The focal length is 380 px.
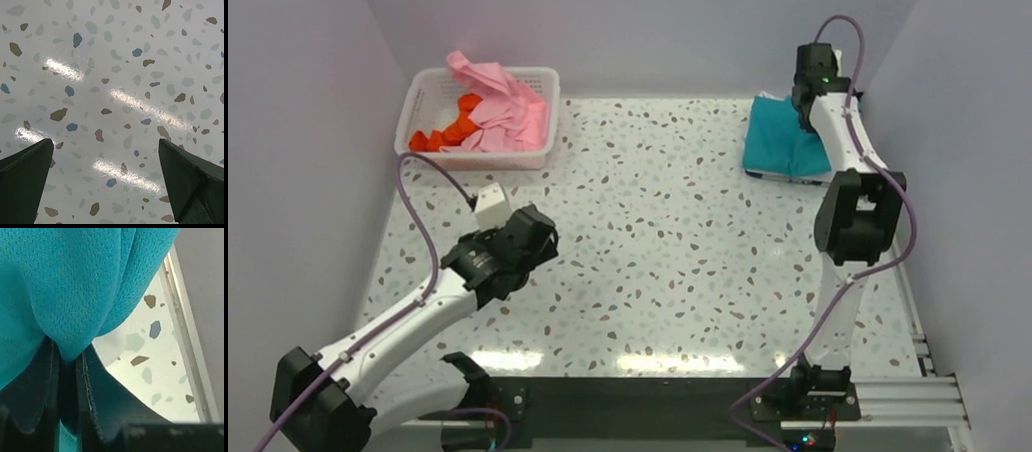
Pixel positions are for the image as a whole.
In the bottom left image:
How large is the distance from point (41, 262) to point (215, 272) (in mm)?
253

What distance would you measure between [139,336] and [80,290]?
22.8 centimetres

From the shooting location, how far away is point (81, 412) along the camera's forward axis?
0.079 m

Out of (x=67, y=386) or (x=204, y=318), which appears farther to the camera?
(x=204, y=318)

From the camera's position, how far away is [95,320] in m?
0.109

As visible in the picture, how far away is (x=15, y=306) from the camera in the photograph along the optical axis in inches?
4.87

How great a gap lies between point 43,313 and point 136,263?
32 millimetres

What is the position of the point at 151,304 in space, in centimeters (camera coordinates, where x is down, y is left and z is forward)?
(-3.1, -3.3, 33.0)

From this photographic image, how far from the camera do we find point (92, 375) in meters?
0.103

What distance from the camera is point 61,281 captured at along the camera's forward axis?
0.357 ft

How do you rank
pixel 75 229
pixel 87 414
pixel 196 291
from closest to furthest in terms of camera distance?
1. pixel 87 414
2. pixel 75 229
3. pixel 196 291

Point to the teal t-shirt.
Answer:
(45, 228)

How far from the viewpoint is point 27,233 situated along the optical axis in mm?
108

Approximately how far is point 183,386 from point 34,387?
0.972 feet

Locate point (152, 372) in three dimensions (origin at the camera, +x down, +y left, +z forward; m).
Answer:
(0.028, -0.036, 0.350)

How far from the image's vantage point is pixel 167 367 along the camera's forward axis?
0.357 m

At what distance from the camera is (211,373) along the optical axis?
40.9 cm

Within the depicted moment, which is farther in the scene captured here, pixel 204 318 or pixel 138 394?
pixel 204 318
